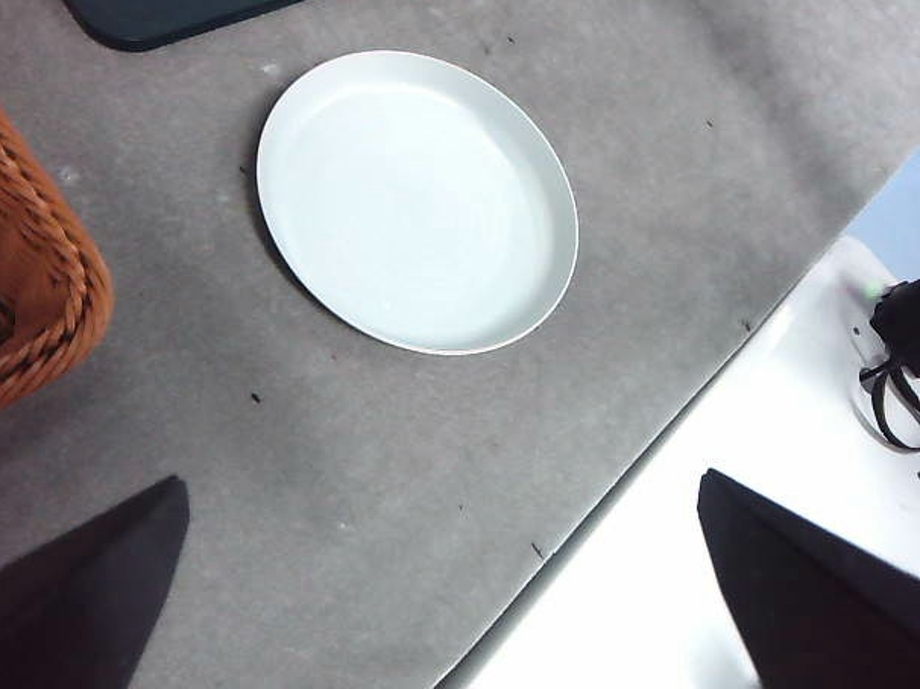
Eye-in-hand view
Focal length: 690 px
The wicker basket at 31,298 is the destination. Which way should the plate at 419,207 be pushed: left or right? left
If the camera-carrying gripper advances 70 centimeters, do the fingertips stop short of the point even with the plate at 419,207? no
